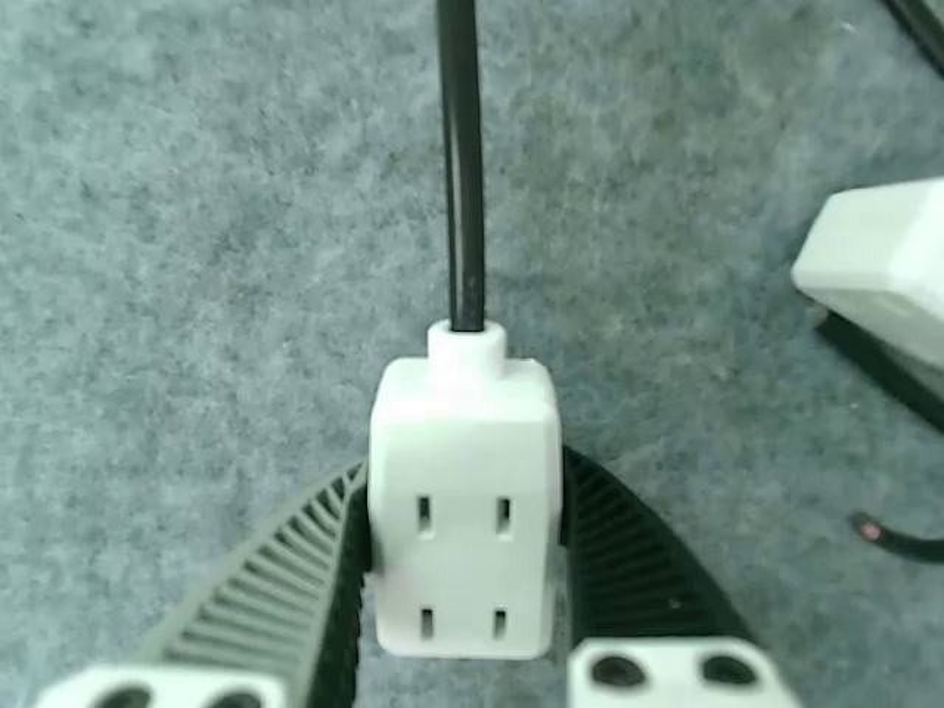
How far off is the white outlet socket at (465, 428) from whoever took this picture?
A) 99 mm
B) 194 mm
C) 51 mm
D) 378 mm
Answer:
A)
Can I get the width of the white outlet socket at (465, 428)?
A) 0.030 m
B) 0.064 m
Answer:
A)
